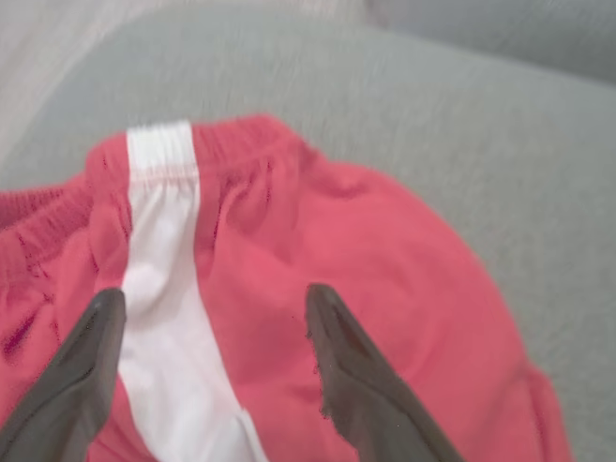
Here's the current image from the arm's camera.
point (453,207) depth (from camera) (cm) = 20.6
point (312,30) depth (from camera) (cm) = 27.2
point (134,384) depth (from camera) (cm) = 11.7
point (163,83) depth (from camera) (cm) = 23.3
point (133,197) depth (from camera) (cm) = 12.9
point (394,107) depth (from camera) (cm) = 23.7
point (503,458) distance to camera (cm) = 13.0
